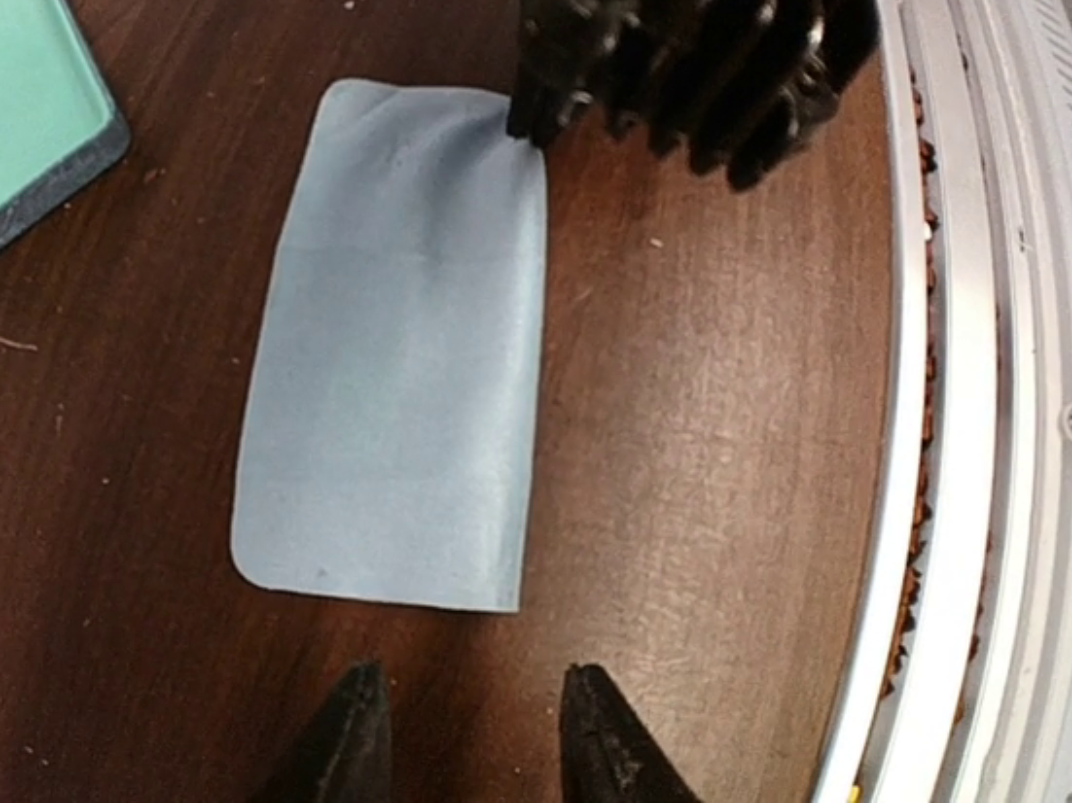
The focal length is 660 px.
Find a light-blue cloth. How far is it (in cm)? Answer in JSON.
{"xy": [393, 399], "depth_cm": 15.4}
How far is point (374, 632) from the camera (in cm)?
13.9
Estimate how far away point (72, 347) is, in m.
0.16
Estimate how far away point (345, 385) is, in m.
0.15
